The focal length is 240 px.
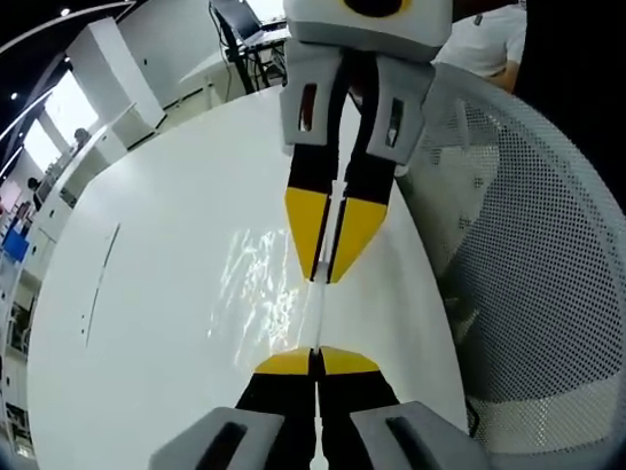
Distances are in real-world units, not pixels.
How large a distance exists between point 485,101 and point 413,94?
151 millimetres

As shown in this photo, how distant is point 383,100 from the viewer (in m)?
0.105

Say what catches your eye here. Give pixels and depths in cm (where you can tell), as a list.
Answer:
- clear bag (265,286)
- white table (145,337): 26.4 cm
- mesh chair (546,280)

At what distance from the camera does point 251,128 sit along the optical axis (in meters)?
0.506

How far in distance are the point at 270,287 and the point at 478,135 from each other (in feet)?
0.924

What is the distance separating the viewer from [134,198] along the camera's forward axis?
49.3 centimetres

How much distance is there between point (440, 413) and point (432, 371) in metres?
0.044

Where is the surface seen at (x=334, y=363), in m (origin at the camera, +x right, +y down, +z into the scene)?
(0.009, 0.053, 0.089)

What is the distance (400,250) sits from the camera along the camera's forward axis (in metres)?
0.258

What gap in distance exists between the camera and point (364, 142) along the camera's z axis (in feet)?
0.382

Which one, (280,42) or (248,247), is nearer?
(248,247)

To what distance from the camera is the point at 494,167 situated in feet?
0.579

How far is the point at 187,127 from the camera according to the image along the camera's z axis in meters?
0.657

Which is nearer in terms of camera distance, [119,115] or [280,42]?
[280,42]

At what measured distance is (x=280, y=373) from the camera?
82mm

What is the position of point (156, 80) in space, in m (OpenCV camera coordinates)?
(-2.980, -2.944, 3.203)

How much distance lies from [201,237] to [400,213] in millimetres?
286
